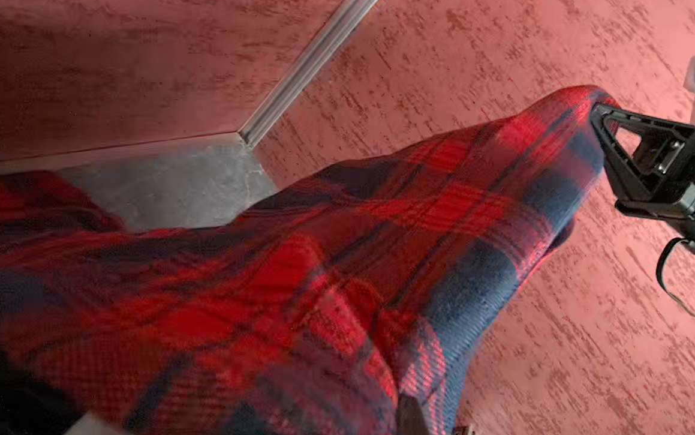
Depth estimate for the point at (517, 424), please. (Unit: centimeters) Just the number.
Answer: 78.2
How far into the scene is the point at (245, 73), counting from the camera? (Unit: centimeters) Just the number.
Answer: 69.6
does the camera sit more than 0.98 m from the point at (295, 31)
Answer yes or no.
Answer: No
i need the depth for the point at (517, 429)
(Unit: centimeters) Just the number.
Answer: 78.4
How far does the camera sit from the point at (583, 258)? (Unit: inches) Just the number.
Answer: 25.7
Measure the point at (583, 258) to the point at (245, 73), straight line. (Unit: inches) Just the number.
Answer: 25.3
